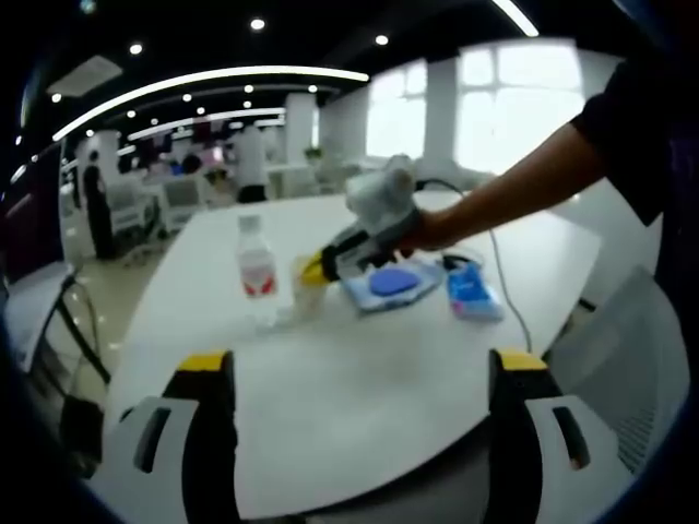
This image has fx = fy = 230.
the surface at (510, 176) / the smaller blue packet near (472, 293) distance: 0.8 ft
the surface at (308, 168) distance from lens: 10.3 ft
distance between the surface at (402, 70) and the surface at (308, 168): 8.7 ft
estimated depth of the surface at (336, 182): 10.6 ft
